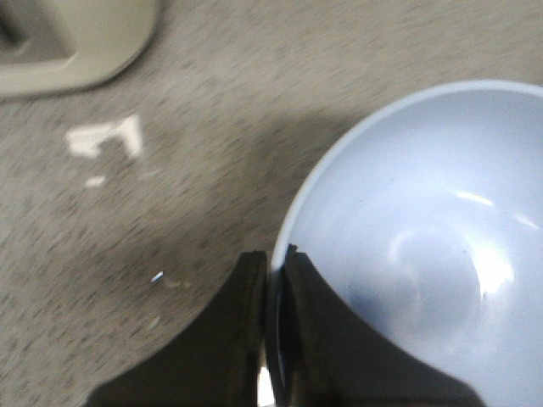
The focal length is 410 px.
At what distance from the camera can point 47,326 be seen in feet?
0.66

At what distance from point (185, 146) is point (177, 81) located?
0.04 meters

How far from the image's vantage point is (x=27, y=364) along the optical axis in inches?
7.75

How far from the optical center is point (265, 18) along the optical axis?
0.25m

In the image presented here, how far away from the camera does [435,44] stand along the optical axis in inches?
10.38

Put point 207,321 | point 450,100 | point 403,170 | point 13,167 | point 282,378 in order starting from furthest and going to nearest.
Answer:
1. point 13,167
2. point 403,170
3. point 450,100
4. point 282,378
5. point 207,321

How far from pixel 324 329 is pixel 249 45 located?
20.1 cm

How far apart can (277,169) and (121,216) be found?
86mm

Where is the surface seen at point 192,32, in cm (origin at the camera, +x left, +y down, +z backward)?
(4.6, -8.8, -24.3)

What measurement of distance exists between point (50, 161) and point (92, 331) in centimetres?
8.9

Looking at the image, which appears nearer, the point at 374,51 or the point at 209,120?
the point at 209,120

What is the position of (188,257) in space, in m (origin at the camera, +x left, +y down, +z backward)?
(0.043, 0.038, -0.216)

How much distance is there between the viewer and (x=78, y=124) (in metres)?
0.22

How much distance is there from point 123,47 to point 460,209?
16.6 cm

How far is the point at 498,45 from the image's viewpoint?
270mm

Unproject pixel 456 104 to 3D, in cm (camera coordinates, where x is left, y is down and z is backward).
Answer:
(-5.9, -2.6, -13.4)

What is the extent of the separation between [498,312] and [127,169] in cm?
18.4

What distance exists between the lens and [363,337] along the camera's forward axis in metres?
0.08

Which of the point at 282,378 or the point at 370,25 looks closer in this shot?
the point at 282,378

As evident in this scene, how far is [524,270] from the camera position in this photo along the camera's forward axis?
6.41 inches

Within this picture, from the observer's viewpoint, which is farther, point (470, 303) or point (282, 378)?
point (470, 303)

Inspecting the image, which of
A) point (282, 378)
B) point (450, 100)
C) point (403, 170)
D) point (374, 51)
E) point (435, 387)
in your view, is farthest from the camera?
point (374, 51)

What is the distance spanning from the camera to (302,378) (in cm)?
7.3
